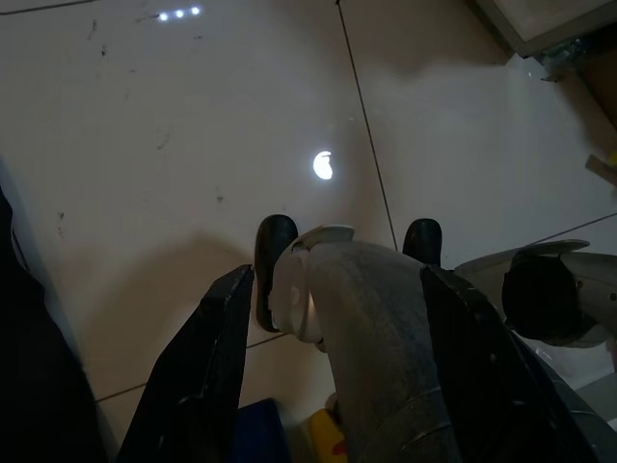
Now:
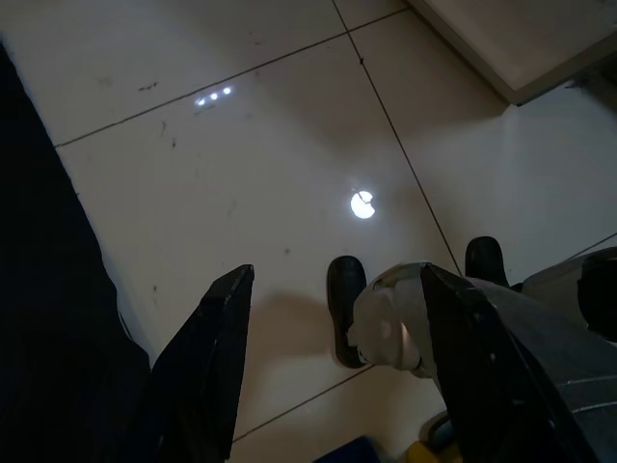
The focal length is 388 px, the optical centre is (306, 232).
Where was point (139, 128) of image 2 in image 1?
[62, 23]
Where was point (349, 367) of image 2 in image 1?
[267, 330]
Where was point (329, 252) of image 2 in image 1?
[266, 207]
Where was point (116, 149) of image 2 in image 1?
[28, 43]
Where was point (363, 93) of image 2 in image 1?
[334, 39]
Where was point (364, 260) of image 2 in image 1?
[299, 223]
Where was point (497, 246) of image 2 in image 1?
[439, 231]
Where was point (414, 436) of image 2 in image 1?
[320, 404]
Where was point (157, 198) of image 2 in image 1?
[77, 113]
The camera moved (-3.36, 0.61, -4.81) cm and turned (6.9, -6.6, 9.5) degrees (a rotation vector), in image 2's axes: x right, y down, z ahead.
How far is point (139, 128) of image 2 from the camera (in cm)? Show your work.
In image 1: (62, 23)
Lens distortion: small
With the camera's turn undone = (62, 23) rotated by (-6.9, 6.6, -9.5) degrees = (106, 125)
Parallax in x = 106 - 139 = -33 px
Pixels from centre = 106 - 306 = -200 px
Depth = (focal length * move right - pixels from centre * move ahead) / parallax = (388 * (-3.36) - (-200) * (-4.81)) / (-33) = (-1303.68 - 962) / (-33) = -2265.68 / (-33) = 68.7 cm
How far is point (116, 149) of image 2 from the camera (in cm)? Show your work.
In image 1: (28, 43)
Lens distortion: small
With the camera's turn undone = (28, 43) rotated by (-6.9, 6.6, -9.5) degrees = (80, 148)
Parallax in x = 80 - 116 = -36 px
Pixels from centre = 80 - 306 = -226 px
Depth = (focal length * move right - pixels from centre * move ahead) / parallax = (388 * (-3.36) - (-226) * (-4.81)) / (-36) = (-1303.68 - 1087.06) / (-36) = -2390.74 / (-36) = 66.4 cm
